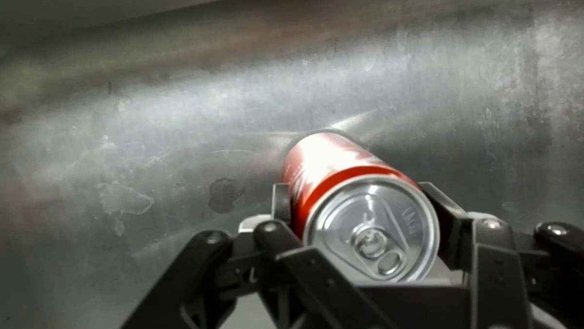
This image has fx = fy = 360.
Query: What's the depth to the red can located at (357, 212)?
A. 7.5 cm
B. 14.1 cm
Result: B
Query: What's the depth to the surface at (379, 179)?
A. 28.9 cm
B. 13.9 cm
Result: B
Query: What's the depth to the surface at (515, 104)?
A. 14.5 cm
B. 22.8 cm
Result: B
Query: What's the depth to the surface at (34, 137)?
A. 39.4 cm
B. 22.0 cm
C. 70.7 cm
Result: B
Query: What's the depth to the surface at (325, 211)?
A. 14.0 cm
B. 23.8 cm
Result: A
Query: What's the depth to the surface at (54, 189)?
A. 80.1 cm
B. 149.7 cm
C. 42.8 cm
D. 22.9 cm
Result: D
